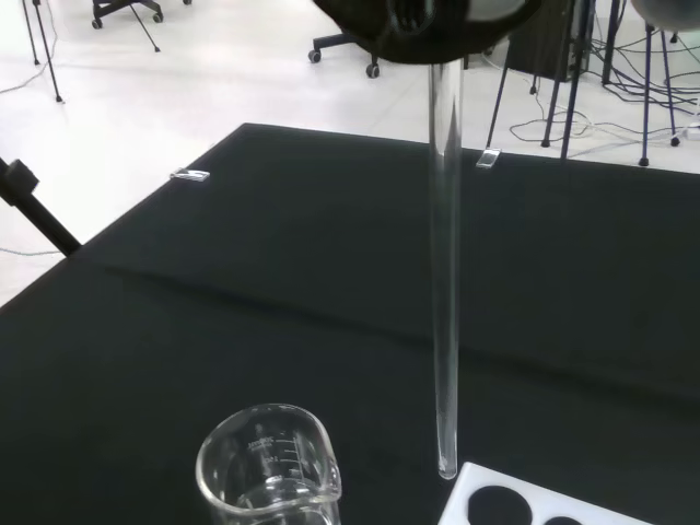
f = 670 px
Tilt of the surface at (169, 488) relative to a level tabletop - 0 deg
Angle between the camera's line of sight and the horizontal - 36 deg
